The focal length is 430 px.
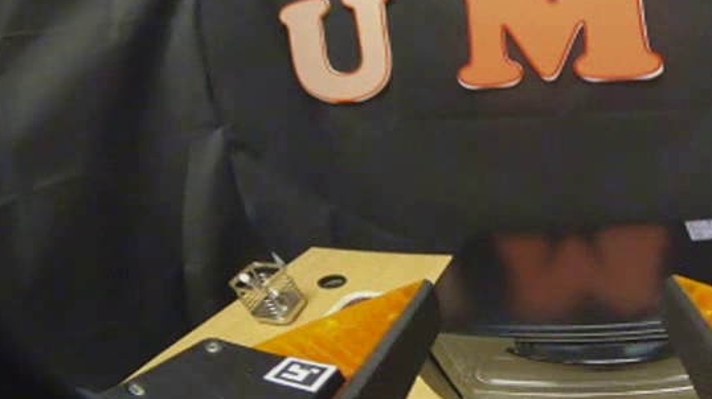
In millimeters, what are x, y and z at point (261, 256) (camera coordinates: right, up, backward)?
(-319, -212, -1375)

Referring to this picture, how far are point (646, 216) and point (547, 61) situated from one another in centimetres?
41.2

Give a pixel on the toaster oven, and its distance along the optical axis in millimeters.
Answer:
(609,304), 304 millimeters

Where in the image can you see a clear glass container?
(267, 292)

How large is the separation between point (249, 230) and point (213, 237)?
0.420 feet

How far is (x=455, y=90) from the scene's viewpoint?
2.742 feet

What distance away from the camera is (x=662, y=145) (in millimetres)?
642

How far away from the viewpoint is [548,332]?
0.301 metres

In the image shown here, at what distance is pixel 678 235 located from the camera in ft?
1.195

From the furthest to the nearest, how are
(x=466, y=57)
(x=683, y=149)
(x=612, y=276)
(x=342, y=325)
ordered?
(x=466, y=57) → (x=683, y=149) → (x=612, y=276) → (x=342, y=325)

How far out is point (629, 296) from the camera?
304 millimetres

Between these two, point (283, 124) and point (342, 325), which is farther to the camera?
point (283, 124)

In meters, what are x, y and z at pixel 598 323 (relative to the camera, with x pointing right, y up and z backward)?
(0.176, -0.118, -0.287)

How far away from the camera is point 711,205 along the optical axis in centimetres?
62.3

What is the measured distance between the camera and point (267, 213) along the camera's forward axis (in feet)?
4.258

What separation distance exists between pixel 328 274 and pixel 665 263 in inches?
26.05

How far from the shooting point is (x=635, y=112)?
0.647 metres

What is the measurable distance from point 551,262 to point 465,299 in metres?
0.104

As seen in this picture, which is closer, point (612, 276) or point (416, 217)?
point (612, 276)
